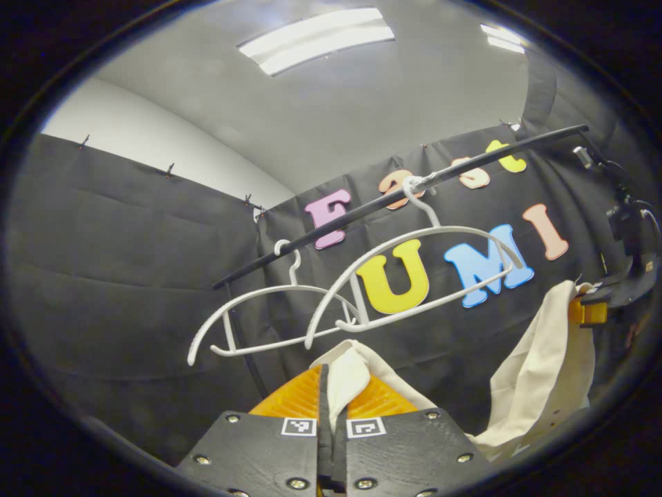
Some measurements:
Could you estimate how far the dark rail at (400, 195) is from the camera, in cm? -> about 31 cm
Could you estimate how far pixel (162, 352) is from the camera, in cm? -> about 52 cm
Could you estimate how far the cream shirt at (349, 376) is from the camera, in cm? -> about 11 cm
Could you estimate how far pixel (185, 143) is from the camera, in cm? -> about 122 cm
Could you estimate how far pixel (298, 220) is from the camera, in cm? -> about 129 cm
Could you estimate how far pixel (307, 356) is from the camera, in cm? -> about 89 cm
